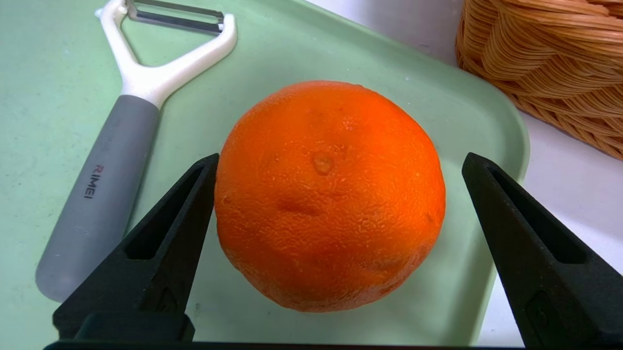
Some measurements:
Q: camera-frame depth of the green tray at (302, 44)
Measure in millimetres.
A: 166mm
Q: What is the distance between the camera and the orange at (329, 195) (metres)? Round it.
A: 0.07m
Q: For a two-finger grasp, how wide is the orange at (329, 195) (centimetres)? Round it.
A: 6cm
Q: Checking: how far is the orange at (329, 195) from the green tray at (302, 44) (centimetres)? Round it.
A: 12cm
